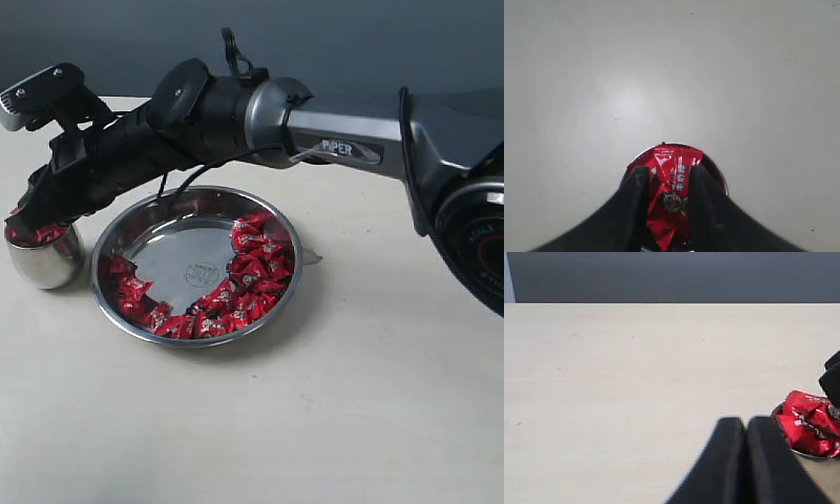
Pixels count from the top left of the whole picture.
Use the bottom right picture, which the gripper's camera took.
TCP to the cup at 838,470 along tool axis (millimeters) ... 181
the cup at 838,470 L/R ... right
